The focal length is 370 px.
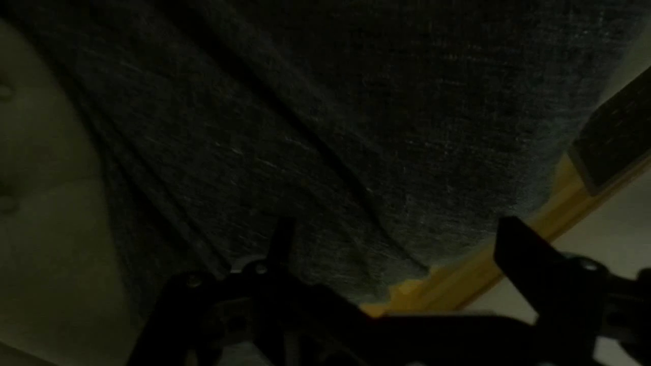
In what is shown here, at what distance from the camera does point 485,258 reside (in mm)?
1518

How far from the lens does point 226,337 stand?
0.113 meters
